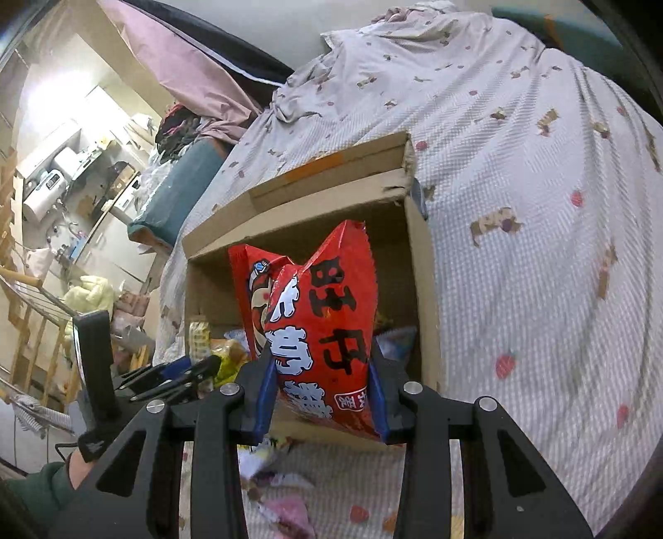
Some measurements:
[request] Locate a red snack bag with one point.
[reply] (327, 315)
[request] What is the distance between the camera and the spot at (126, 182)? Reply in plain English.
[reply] Looks like 213.6 cm.
